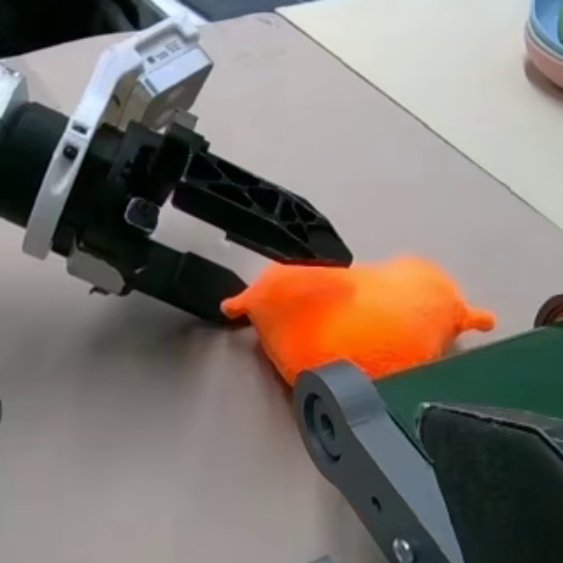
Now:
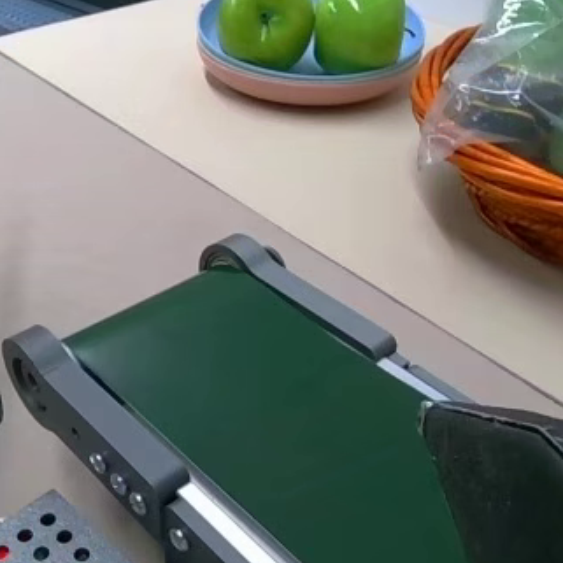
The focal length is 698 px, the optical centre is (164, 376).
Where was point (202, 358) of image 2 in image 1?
hidden
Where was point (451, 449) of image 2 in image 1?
on the gripper
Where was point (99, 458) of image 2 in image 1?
[404, 546]
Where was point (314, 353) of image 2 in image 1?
out of view
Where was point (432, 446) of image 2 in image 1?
on the gripper
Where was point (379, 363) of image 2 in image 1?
out of view
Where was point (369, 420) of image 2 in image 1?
out of view
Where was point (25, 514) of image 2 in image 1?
out of view
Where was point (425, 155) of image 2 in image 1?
out of view
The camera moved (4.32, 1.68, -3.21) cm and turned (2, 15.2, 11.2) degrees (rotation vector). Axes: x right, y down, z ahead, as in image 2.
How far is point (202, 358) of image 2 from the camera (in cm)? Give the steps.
Same point in image 1: hidden, so can't triangulate
Depth ≈ 25.0 cm
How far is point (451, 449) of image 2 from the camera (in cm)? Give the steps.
Same point in image 1: it moves with the camera, so can't triangulate
Depth ≈ 9.3 cm
